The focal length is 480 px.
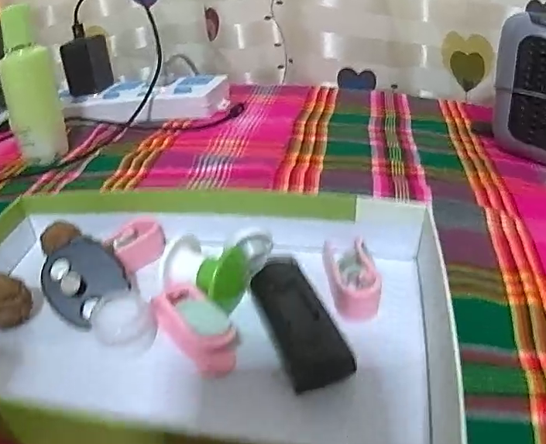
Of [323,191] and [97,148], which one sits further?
[97,148]

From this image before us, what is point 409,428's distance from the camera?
0.532 feet

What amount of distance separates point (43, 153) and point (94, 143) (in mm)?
50

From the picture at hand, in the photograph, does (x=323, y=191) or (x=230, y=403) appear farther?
(x=323, y=191)

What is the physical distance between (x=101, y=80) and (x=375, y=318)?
1.372ft

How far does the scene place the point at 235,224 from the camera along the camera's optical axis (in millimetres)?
257

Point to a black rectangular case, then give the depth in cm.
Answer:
[301,325], 18.6 cm

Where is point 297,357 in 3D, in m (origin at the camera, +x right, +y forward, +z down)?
(0.010, 0.175, 0.051)

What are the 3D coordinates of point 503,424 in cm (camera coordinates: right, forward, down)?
(9.4, 16.2, 7.5)

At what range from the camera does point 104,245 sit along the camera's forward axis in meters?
0.223

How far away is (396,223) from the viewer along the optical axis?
24.1 centimetres

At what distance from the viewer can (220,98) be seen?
483mm

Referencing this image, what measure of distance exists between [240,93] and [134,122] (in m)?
0.125

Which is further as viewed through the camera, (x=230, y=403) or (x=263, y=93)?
(x=263, y=93)

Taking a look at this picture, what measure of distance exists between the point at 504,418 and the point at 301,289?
10.1cm

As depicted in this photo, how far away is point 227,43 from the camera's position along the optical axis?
0.561 meters

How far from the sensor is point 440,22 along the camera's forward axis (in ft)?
1.680

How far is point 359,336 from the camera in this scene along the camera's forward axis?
0.205m
